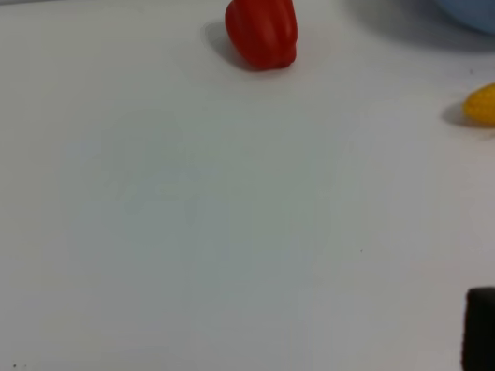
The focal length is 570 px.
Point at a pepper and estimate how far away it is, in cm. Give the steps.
Position in the image: (261, 24)
Edges: (227, 32), (296, 19)
Span in pixels = sqrt((296 - 227)**2 + (32 - 19)**2) = 70 px
Real span ~ 6.6 cm
Distance from the camera = focal length * real span / span in pixels = 570 * 6.6 / 70 = 53.7 cm
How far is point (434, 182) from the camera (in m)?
0.45
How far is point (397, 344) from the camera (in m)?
0.36
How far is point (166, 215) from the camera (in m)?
0.45
